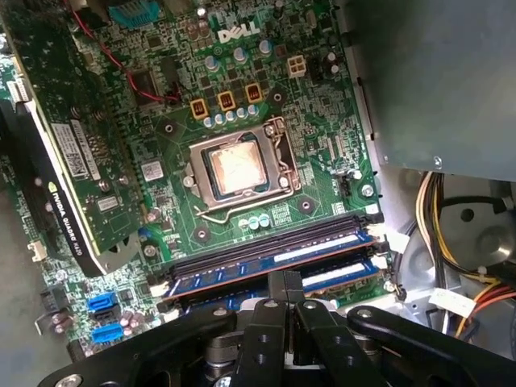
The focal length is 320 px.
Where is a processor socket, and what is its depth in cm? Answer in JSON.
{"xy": [239, 171], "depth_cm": 21.2}
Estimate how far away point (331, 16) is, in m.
0.203
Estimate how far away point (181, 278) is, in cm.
21.7
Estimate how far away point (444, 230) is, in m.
0.233
